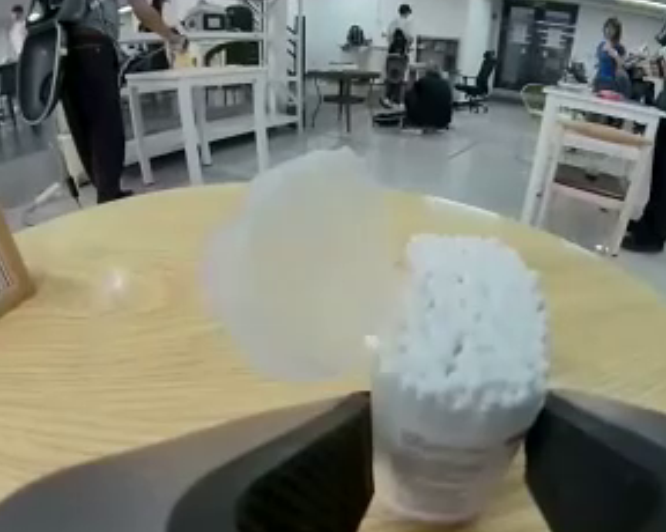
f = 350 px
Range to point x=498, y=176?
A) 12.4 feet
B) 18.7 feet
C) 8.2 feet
C) 8.2 feet
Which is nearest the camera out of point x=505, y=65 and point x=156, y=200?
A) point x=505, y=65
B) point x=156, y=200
B) point x=156, y=200
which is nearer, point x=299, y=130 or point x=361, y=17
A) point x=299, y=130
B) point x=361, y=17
A) point x=299, y=130
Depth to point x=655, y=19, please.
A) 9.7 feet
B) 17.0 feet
A) 9.7 feet
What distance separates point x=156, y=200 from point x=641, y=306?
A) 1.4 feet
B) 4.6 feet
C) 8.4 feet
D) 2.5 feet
A) 1.4 feet
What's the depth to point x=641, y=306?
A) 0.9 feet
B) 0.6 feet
B) 0.6 feet
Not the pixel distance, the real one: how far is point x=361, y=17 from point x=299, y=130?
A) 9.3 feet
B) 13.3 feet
A) 9.3 feet
